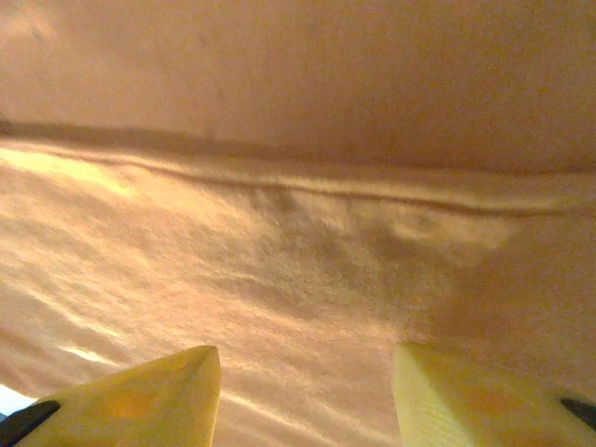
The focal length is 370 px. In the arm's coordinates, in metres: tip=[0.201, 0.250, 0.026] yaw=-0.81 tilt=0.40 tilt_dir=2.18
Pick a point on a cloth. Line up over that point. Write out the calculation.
Cloth: at (299, 267)
Going straight down, the gripper lands at: (322, 333)
Error right in the picture ≈ -0.006 m
Error up in the picture ≈ 0.021 m
Picture right, in the arm's axes = (cos(yaw), sin(yaw)) = (cos(-0.81), sin(-0.81)) = (0.689, -0.724)
Picture up, in the arm's axes = (-sin(yaw), cos(yaw)) = (0.724, 0.689)
Move = error right × picture right + error up × picture up = -0.006 × (0.689, -0.724) + 0.021 × (0.724, 0.689) = (0.011, 0.019) m
Target = tip + move = (0.201, 0.250) + (0.011, 0.019) = (0.212, 0.269) m
Length of the move = √(0.011² + 0.019²) = 0.022 m
Lined up already (within 0.02 m)? 0.022 ≥ 0.02, so no
